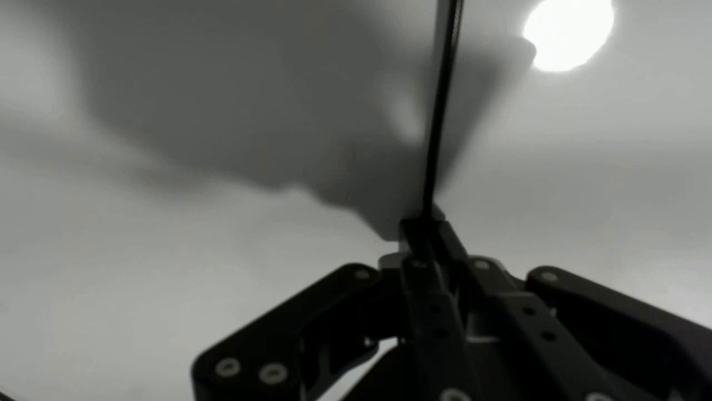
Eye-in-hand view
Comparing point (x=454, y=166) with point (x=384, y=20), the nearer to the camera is point (x=384, y=20).
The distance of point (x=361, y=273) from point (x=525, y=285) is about 2.0 inches.
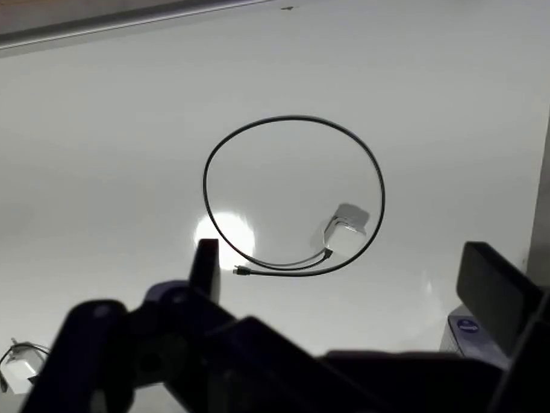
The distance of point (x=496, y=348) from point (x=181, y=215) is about 19.0 inches.
